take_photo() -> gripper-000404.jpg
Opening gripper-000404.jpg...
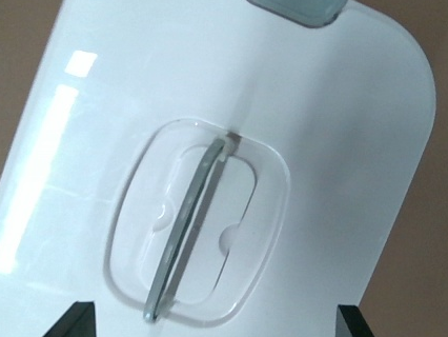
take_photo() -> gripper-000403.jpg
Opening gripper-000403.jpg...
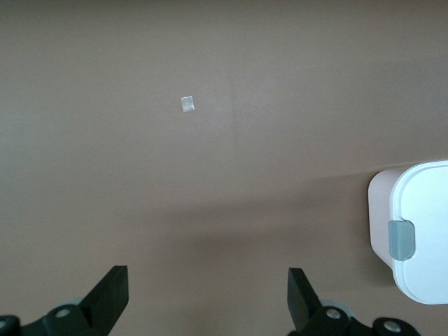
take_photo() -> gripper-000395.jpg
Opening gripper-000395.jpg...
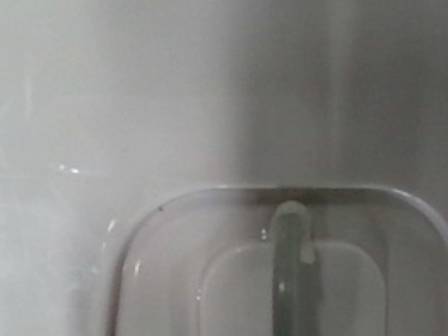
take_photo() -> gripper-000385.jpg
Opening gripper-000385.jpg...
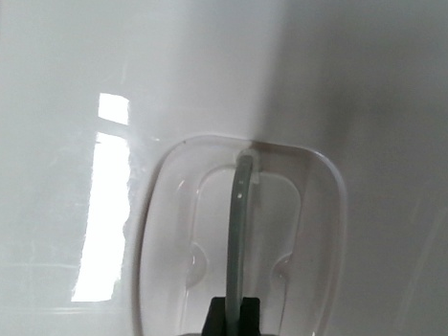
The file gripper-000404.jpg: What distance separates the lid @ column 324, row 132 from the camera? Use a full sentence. The lid @ column 324, row 132 appears at a camera distance of 0.262 metres.
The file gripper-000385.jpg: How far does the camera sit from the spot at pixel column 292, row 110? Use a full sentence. Measured from the camera, the spot at pixel column 292, row 110 is 0.189 metres away.
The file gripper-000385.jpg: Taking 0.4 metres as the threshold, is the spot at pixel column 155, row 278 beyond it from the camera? No
